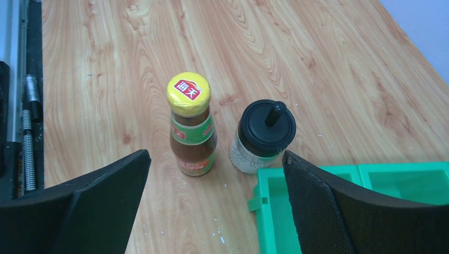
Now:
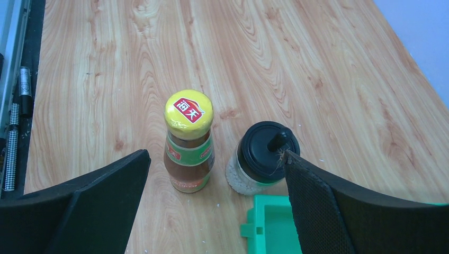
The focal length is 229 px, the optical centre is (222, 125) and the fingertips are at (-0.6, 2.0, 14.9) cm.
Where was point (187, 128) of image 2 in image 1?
[188, 105]
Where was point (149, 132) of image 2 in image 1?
[154, 124]
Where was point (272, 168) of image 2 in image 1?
[271, 142]
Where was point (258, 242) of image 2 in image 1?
[264, 211]
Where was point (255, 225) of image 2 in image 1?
[260, 196]
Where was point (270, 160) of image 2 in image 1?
[269, 134]
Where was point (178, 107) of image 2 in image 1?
[178, 87]
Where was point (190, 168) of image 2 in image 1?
[195, 147]
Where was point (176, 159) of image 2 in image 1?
[181, 139]
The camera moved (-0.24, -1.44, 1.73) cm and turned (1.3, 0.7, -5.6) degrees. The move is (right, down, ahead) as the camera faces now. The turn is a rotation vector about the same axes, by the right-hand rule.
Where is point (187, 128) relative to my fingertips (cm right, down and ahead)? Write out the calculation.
Same point in image 1: (188, 105)
Lens distortion: small
With the camera's turn undone = (188, 105) rotated by (-1.3, -0.7, 5.6) degrees = (187, 107)
Disparity in y = 107 - 128 = -21 px
Pixels from centre = 107 - 125 = -18 px
Depth = (focal length * move down - pixels from centre * move ahead) / disparity = (229 * (-1.44) - (-18) * 1.73) / (-21) = (-329.76 - (-31.14)) / (-21) = -298.62 / (-21) = 14.2 cm
Right of the camera = (x - centre x) * depth / focal length = (187 - 222) * 14.2 / 229 = -2.2 cm
Down from the camera = (y - centre y) * depth / focal length = (128 - 125) * 14.2 / 229 = 0.2 cm
Offset = (right, down, depth) - fingertips = (-2.2, 0.2, 14.2) - (-0.6, 2.0, 14.9) = (-1.6, -1.8, -0.7) cm
Between the fingers? maybe
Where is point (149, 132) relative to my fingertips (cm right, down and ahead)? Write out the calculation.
Same point in image 1: (154, 124)
Lens distortion: small, but the parallax is too slight for a reliable depth
Depth ~ 33.7 cm
Right of the camera = (x - centre x) * depth / focal length = (149 - 222) * 33.7 / 229 = -10.7 cm
Down from the camera = (y - centre y) * depth / focal length = (132 - 125) * 33.7 / 229 = 1.0 cm
Offset = (right, down, depth) - fingertips = (-10.7, 1.0, 33.7) - (-0.6, 2.0, 14.9) = (-10.1, -1.0, 18.8) cm
Between the fingers? no
